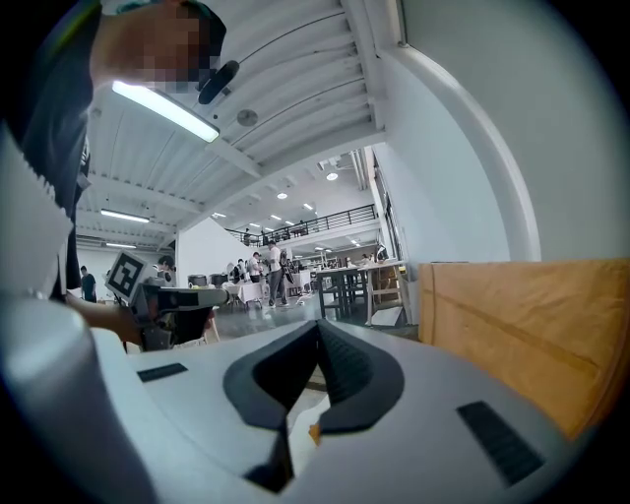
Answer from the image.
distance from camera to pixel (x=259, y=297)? 3491 mm.
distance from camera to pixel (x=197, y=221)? 3159 mm.
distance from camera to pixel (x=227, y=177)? 2320 mm.
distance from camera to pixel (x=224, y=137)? 1499 mm.
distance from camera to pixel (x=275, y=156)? 2083 mm.
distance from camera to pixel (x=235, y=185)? 2453 mm.
